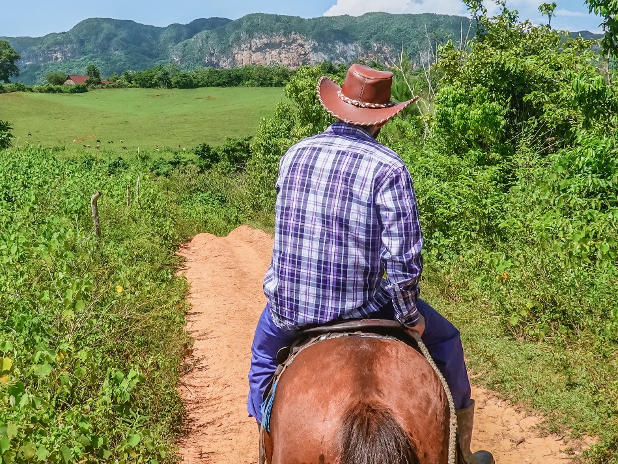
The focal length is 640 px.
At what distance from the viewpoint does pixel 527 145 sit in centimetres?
1513

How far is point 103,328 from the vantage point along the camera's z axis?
22.8 ft

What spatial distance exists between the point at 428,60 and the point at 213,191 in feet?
39.1

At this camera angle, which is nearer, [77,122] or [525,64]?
[525,64]

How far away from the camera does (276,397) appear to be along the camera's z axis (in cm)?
313

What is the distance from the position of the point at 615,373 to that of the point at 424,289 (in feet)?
13.3

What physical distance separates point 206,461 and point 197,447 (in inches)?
10.3

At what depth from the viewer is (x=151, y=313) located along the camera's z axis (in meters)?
8.29

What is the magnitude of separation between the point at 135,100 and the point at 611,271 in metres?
63.0

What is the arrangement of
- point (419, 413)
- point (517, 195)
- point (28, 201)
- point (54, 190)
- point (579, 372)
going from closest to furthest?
point (419, 413) → point (579, 372) → point (517, 195) → point (28, 201) → point (54, 190)

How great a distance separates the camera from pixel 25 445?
369 cm

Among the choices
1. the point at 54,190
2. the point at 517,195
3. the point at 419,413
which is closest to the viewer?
the point at 419,413

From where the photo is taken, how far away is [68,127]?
5022 cm

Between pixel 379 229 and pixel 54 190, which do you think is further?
pixel 54 190

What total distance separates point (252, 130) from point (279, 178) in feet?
155

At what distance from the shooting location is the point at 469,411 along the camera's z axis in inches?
157

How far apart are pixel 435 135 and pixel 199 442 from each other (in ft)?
36.8

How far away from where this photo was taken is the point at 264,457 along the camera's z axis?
143 inches

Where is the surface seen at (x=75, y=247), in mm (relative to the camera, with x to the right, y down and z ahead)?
(-3815, 266, 10093)

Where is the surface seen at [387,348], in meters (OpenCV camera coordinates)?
(0.33, 0.51, 3.01)

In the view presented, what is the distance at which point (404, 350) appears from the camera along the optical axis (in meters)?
3.02

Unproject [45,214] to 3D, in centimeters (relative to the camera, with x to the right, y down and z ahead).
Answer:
(-592, -39, 1371)

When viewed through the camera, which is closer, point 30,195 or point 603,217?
point 603,217
